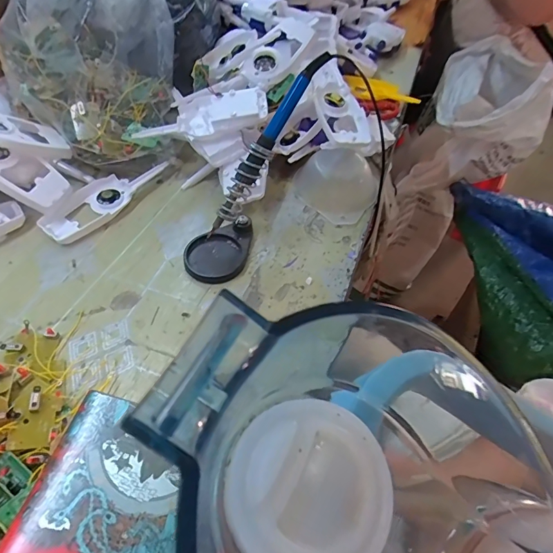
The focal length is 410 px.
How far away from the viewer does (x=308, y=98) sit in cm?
51.8

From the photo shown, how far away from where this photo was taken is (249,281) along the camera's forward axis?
17.30 inches

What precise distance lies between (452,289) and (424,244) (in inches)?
7.50

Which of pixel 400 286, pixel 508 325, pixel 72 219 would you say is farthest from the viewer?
pixel 400 286

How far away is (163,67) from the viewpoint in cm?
55.3

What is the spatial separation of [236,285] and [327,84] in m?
0.30

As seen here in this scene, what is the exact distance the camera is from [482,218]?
85.5 cm

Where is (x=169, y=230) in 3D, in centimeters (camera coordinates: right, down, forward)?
(-12.7, -5.5, 48.6)

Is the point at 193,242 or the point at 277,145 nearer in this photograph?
the point at 193,242

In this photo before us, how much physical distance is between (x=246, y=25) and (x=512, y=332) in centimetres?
69.5

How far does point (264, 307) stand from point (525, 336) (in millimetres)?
557

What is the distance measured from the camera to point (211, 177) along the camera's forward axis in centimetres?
53.5

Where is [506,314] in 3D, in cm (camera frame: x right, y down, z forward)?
(43.1, 7.2, 76.4)

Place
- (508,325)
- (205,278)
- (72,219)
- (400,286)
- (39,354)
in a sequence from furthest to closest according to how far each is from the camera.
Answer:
(400,286) > (508,325) > (72,219) > (205,278) > (39,354)

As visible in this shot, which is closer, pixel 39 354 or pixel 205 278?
pixel 39 354

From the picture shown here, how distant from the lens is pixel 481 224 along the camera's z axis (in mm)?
854

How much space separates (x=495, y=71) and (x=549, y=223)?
37.1 centimetres

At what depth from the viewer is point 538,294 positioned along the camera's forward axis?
75.8 cm

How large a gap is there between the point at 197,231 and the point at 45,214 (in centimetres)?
17.2

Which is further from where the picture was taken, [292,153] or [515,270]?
[515,270]

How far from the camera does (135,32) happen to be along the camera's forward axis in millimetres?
549

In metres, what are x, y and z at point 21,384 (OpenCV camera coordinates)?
(-0.215, 0.091, 0.344)

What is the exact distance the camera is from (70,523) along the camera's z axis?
0.725 feet
